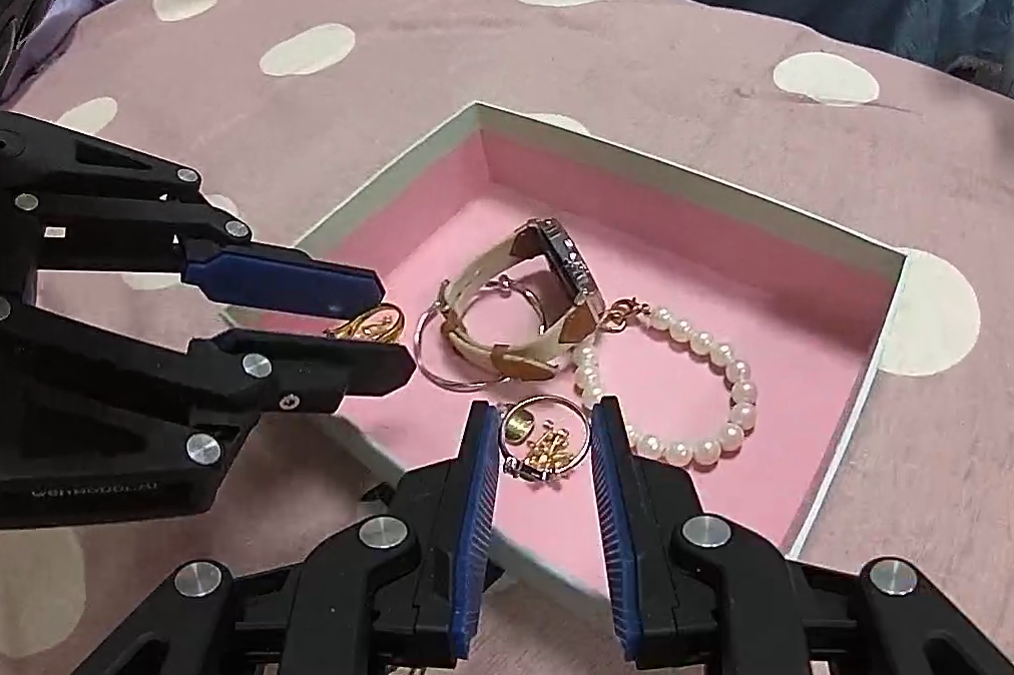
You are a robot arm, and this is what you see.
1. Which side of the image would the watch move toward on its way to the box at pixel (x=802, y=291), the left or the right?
right
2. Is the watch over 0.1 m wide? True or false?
false
